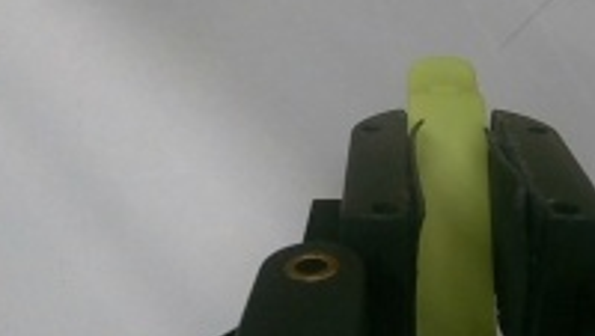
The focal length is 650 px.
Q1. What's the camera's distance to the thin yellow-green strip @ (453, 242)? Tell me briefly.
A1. About 8.7 centimeters.

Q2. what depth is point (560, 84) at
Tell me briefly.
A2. 16.0 centimeters or so.

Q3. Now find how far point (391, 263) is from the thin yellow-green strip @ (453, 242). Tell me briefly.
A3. About 1.6 centimeters apart.

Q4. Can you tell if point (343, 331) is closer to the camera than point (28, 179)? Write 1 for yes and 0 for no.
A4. 1

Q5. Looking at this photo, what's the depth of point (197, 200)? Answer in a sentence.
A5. Its depth is about 17.1 centimeters.

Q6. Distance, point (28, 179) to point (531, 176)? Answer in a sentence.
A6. The distance is about 14.8 centimeters.

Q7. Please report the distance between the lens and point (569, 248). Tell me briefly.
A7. 7.0 centimeters, roughly.

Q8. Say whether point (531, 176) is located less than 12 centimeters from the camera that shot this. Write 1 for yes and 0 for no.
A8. 1

